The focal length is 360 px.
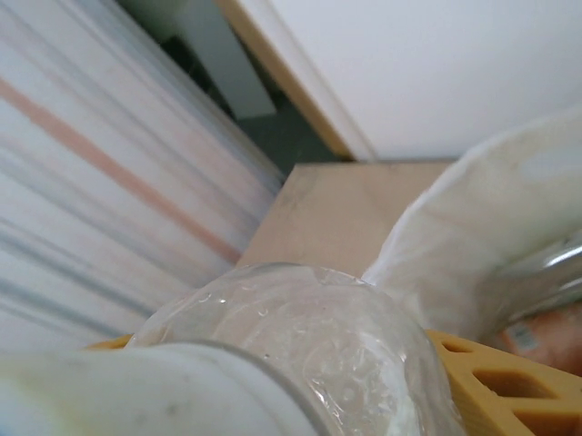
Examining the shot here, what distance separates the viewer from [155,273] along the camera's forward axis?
33.29 inches

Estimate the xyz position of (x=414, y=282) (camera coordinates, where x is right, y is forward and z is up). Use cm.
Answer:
(9.3, 26.6, -5.0)

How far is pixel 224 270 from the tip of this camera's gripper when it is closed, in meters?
0.894

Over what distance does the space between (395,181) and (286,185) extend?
32.8 centimetres

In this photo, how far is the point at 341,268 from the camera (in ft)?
2.257

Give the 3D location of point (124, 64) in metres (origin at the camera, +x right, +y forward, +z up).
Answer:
(-0.346, 0.746, 0.319)

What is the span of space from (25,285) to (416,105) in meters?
0.805

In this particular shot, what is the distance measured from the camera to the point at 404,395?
60mm

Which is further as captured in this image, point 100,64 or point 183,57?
point 183,57

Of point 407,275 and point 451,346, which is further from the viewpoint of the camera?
point 407,275

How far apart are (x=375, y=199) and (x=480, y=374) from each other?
2.260ft

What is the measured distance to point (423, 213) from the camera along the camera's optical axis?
272mm

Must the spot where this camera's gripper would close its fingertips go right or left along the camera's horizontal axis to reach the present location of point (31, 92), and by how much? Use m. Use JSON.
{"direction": "left", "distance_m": 0.475}

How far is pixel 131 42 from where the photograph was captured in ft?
2.459

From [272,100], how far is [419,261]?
3325mm

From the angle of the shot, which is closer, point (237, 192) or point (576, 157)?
point (576, 157)

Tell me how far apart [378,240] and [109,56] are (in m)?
0.654

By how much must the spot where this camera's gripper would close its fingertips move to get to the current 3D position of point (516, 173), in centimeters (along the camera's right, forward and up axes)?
(17.7, 18.4, 6.7)

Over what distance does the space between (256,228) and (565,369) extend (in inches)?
31.92

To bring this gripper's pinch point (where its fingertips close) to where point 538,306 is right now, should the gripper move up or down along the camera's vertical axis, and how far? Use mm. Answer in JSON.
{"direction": "down", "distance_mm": 42}

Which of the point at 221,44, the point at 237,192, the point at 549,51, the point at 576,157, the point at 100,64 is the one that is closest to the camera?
the point at 576,157

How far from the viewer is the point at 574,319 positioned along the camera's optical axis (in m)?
0.275

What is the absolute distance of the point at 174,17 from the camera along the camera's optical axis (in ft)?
10.200

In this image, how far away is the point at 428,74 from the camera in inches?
21.95

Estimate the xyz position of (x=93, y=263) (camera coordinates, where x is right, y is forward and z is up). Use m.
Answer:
(-0.415, 0.756, -0.102)

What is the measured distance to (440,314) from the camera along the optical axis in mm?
302

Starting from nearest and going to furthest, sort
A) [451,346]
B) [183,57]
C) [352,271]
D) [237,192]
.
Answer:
[451,346], [352,271], [237,192], [183,57]
